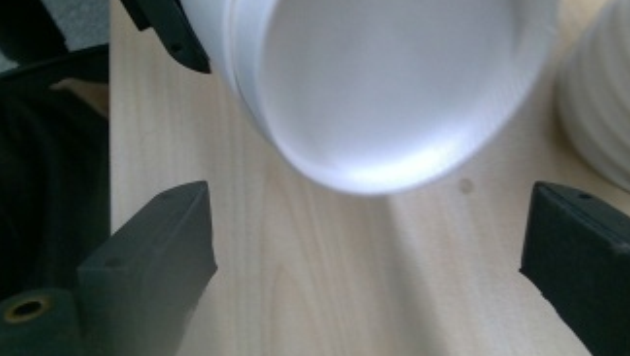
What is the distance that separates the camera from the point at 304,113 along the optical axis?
8.1 centimetres

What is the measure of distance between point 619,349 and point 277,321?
117 millimetres

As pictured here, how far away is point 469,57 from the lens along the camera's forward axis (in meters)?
0.085

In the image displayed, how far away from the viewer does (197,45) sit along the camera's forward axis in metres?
0.122

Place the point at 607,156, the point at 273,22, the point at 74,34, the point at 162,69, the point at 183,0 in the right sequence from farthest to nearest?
the point at 74,34 → the point at 162,69 → the point at 607,156 → the point at 183,0 → the point at 273,22

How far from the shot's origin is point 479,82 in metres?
0.089

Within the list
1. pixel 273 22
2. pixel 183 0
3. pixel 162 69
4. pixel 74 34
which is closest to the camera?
pixel 273 22

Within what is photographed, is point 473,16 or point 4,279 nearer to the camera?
point 473,16

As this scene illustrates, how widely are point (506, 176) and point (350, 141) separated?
0.109 m

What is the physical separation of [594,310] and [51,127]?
30.0 centimetres

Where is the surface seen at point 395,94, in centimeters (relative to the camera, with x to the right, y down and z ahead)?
(1.7, -1.7, 8.6)

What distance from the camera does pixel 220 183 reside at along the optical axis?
7.24 inches

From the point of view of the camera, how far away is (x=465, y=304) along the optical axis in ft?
0.511

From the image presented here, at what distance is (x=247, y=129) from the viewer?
0.192 metres

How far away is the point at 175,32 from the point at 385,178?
0.072 m

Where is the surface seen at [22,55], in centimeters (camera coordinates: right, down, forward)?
(-27.6, -11.6, 40.6)

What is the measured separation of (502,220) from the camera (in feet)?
0.540

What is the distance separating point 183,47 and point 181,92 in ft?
0.280

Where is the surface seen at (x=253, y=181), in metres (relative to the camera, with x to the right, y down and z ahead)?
(-0.026, 0.002, 0.182)

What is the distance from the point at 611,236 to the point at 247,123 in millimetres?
151

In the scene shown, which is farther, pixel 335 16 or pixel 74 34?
pixel 74 34

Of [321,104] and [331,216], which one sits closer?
[321,104]

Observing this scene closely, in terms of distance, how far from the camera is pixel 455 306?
0.511ft
